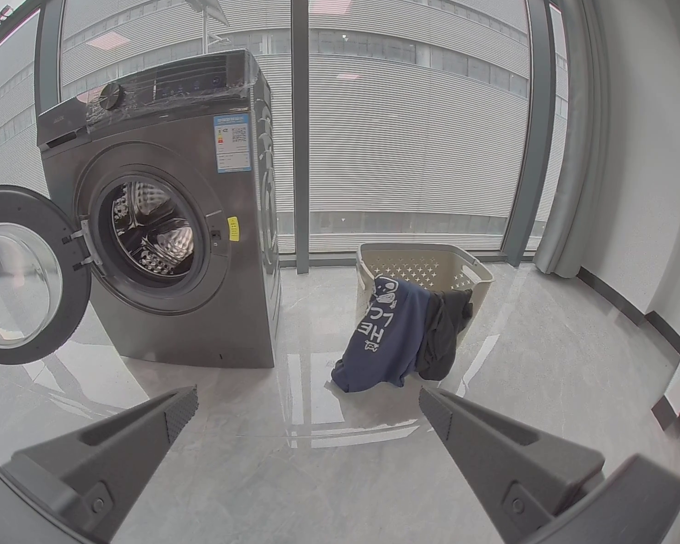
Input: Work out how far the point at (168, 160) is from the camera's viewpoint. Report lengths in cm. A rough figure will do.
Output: Around 38 cm
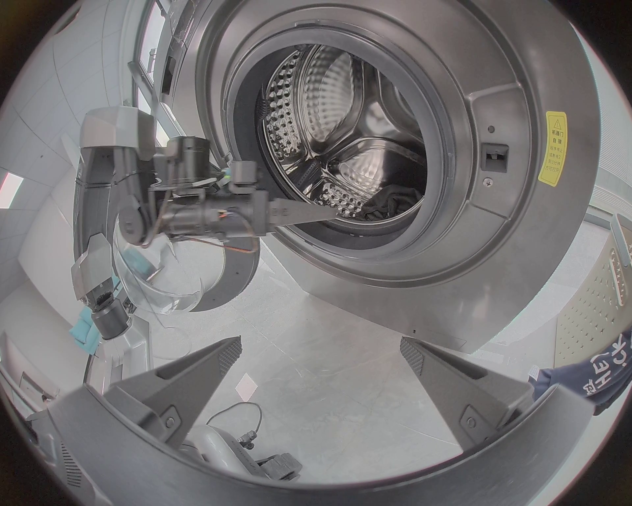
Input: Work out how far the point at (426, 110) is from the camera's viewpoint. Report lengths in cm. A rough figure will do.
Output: Around 9 cm
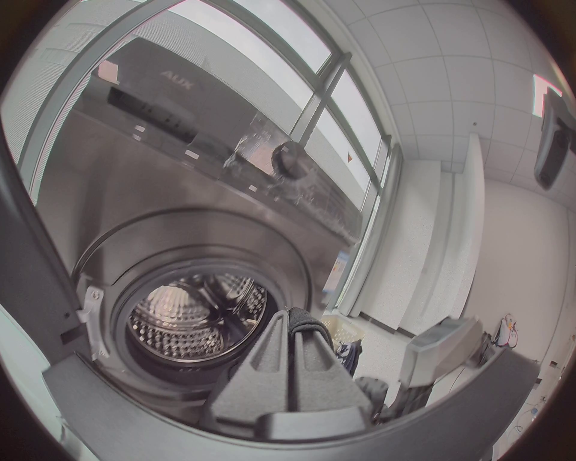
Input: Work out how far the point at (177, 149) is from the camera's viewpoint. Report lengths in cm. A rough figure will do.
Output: Around 13 cm
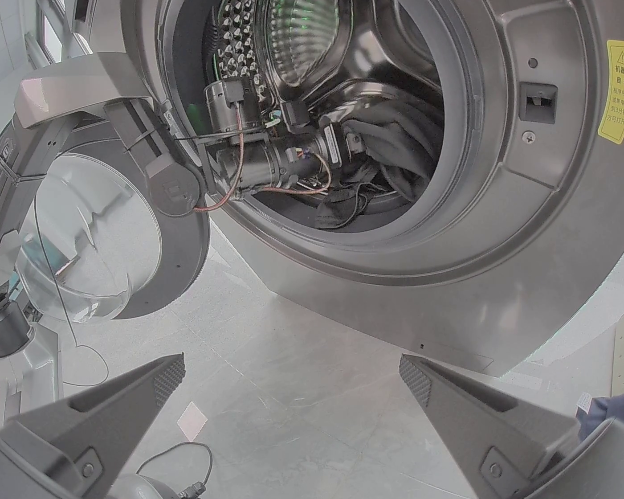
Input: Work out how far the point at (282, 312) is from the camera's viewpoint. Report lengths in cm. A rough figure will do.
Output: Around 62 cm
